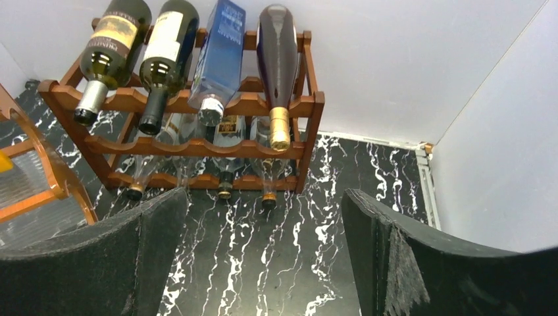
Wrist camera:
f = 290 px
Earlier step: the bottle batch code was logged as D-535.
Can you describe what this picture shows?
A black two-fingered gripper is in front of a wooden rack holding bottles, which stands on a dark marbled surface by a white wall.
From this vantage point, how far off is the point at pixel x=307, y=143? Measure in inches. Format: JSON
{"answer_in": 20.8}
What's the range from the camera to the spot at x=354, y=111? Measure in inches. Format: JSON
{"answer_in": 29.4}
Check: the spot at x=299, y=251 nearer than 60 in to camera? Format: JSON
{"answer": true}
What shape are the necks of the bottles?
Narrow and cylindrical
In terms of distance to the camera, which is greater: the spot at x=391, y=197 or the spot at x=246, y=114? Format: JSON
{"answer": "spot at x=391, y=197"}
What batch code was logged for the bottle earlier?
D-535
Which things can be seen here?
Several bottles, a wooden bottle rack, a slatted wooden object on the left, a black marbled surface, white walls and two black gripper fingers.
